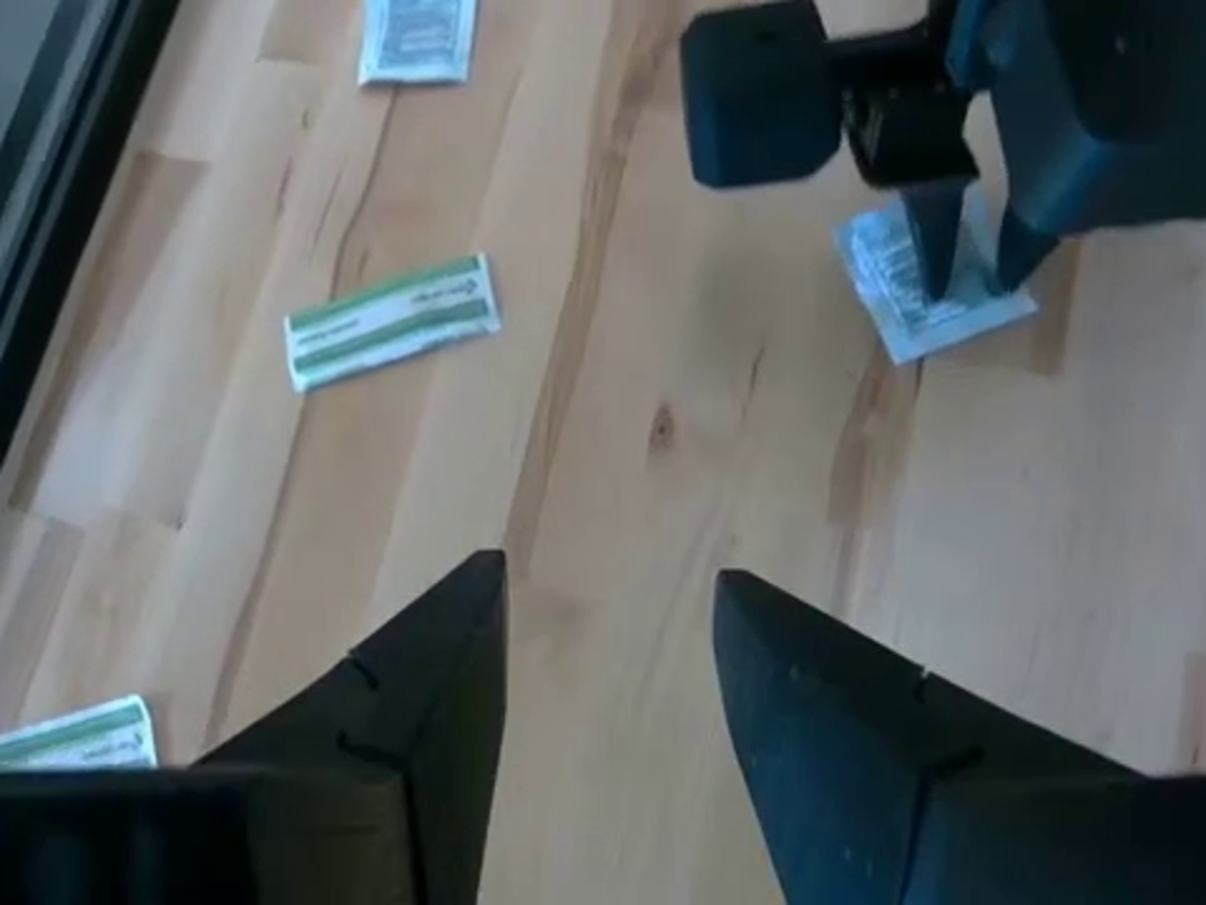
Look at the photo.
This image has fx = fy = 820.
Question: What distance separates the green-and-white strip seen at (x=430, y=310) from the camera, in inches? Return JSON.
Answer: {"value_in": 12.8}

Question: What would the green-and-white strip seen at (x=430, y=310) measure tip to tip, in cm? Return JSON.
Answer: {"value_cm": 8.9}

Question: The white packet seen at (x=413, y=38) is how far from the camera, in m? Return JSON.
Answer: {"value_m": 0.358}

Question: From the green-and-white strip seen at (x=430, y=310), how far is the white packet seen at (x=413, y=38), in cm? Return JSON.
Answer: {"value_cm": 13.2}

